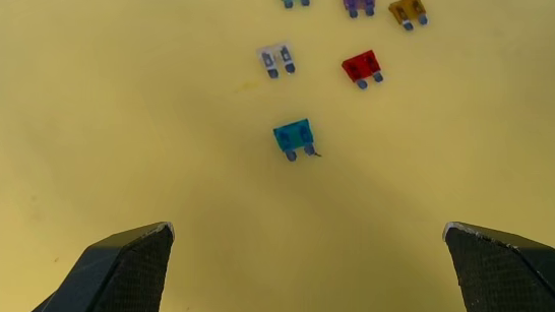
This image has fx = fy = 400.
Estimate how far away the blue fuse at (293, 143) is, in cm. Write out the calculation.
Actual size ≈ 1.7 cm
Endpoints: (279, 148), (312, 137)
Size in pixels = √((312 - 279)² + (148 - 137)²) = 35 px
Distance from the camera = focal length × actual size / size in pixels = 400 × 1.7 / 35 = 19.4 cm
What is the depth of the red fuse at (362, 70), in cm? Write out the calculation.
Actual size ≈ 1.7 cm
Endpoints: (349, 77), (378, 64)
Size in pixels = √((378 - 349)² + (77 - 64)²) = 32 px
Distance from the camera = focal length × actual size / size in pixels = 400 × 1.7 / 32 = 21.2 cm
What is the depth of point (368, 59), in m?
0.21
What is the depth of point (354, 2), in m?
0.23
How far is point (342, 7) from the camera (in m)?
0.23
